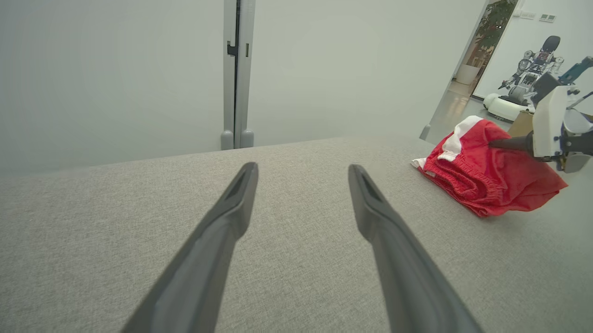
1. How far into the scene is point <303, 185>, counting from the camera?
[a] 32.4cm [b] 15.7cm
[a] 32.4cm
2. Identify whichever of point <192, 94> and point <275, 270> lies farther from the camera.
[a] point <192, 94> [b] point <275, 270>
[a] point <192, 94>
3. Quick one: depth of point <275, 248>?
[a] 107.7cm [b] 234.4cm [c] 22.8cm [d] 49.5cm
[c] 22.8cm
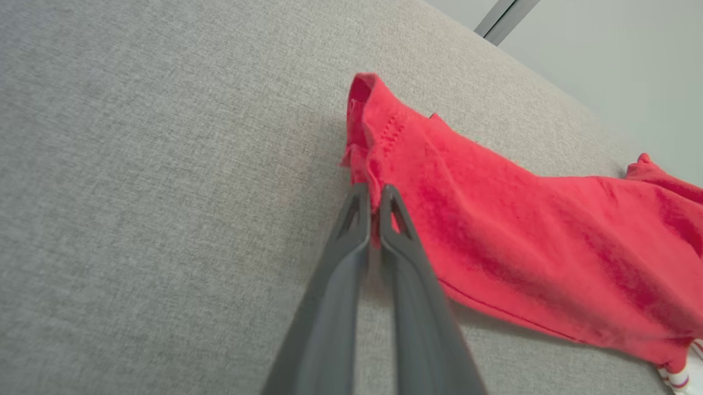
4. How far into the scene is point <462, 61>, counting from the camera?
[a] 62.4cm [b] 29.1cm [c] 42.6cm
[b] 29.1cm
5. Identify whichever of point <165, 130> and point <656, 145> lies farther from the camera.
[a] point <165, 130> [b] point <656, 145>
[b] point <656, 145>
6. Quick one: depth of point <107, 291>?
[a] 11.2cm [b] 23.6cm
[a] 11.2cm
